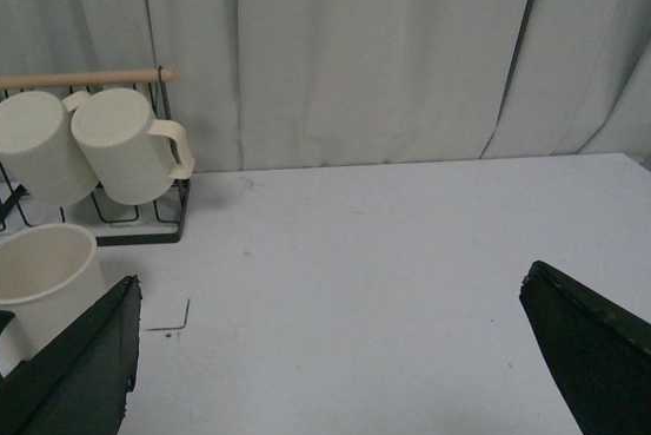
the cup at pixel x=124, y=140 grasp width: 8.4 cm
